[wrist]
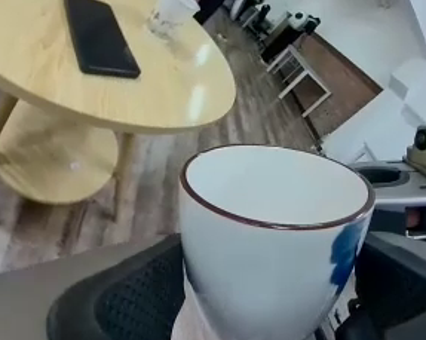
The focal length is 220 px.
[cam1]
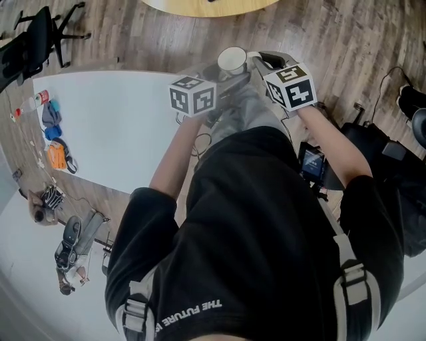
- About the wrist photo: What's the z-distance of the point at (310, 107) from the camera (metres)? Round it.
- about 3.8 m
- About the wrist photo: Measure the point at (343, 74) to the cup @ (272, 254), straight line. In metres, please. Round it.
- about 4.4 m
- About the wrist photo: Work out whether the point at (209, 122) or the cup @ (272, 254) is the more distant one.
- the point at (209, 122)
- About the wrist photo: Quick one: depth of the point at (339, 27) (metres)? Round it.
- about 3.8 m
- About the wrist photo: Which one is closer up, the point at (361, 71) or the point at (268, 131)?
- the point at (268, 131)
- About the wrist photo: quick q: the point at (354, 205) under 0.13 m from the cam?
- yes
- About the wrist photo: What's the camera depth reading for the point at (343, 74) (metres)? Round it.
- about 3.4 m
